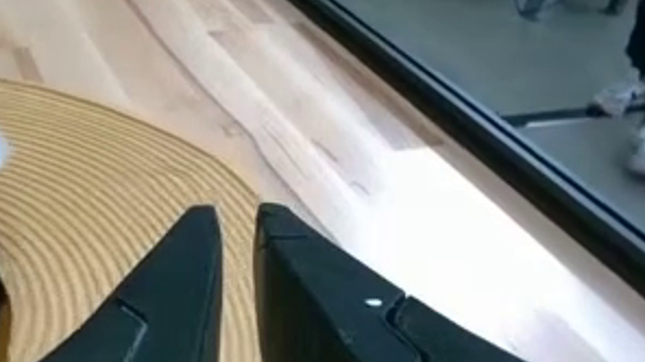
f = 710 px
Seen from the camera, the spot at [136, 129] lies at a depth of 381 millimeters.
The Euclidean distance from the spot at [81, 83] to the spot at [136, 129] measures 59 millimeters.
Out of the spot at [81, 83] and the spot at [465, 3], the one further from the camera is the spot at [465, 3].
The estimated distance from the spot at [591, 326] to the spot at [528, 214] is 79 millimeters.
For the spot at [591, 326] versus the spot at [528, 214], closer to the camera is the spot at [591, 326].
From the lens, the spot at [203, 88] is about 439 millimeters away.
